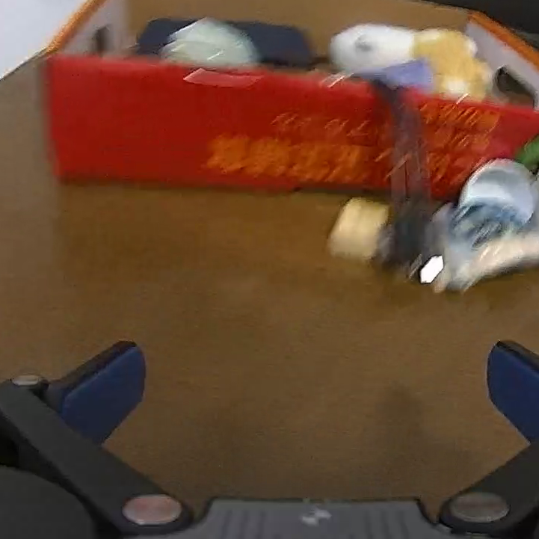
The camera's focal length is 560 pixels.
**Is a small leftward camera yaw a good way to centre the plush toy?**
no

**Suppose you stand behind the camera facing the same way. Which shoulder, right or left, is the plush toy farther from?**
left

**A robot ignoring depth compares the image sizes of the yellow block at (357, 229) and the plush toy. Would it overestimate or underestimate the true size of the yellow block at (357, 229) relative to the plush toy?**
overestimate

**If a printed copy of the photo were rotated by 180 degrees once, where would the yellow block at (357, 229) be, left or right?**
left

